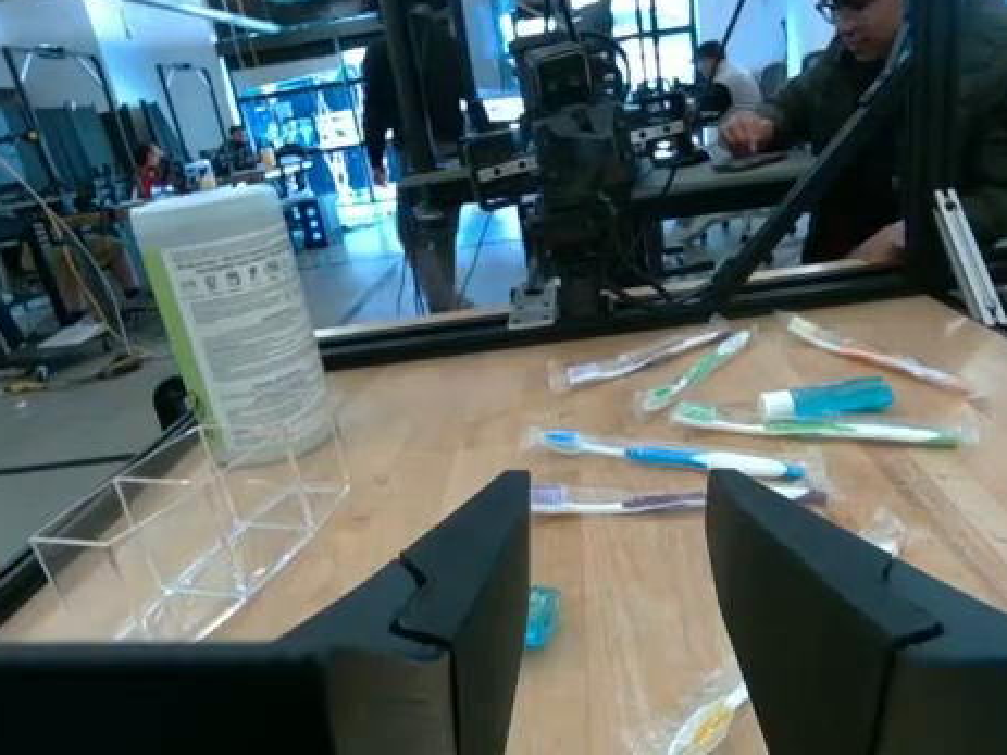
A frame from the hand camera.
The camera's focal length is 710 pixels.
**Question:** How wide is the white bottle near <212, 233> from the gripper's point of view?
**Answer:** 100 mm.

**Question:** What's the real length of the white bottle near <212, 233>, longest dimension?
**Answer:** 205 mm.

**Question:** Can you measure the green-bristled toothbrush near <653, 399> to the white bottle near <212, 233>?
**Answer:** 355 mm.

